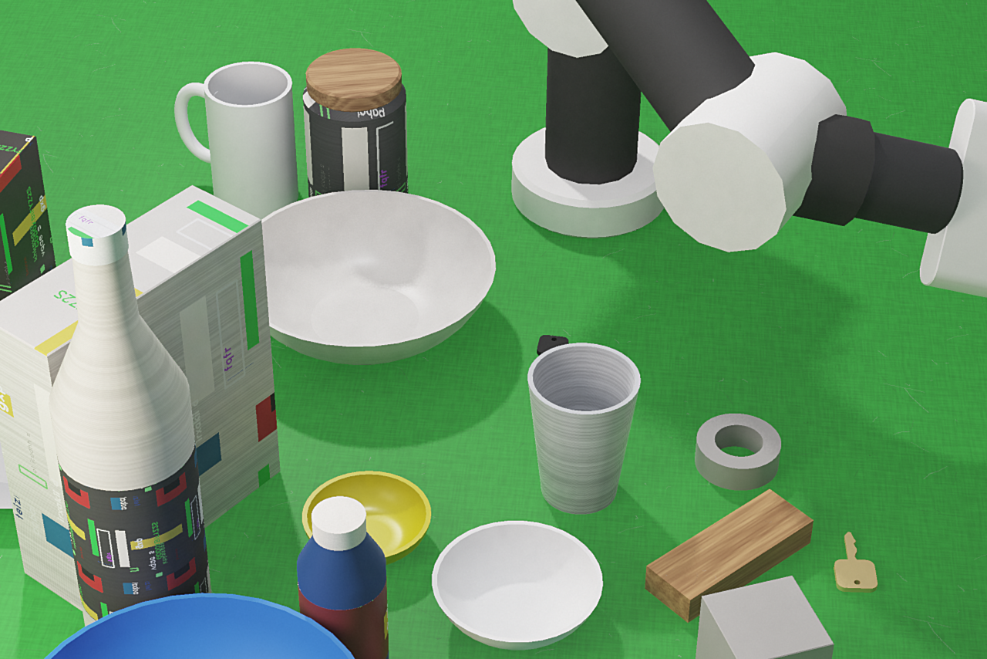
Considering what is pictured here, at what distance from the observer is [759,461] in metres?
1.321

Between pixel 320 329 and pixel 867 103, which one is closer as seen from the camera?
pixel 320 329

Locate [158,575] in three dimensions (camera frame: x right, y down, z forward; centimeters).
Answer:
(-18.9, 13.8, 114.5)

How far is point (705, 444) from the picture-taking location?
1.334 m

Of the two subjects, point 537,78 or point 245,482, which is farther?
point 537,78

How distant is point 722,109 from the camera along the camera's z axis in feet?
4.163

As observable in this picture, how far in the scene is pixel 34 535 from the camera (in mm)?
1226

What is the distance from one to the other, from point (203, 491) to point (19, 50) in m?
0.641

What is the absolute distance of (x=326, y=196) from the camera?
4.923ft

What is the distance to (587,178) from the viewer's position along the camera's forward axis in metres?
1.543

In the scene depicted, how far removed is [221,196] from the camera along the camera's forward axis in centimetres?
156.5

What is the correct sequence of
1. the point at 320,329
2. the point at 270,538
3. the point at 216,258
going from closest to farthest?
the point at 216,258 < the point at 270,538 < the point at 320,329

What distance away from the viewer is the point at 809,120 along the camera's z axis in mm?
1288

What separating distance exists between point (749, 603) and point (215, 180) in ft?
1.971

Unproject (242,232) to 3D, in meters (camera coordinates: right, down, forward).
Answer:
(-0.149, -0.057, 1.203)

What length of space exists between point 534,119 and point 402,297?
27.0cm

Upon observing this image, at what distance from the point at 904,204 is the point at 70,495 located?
22.06 inches
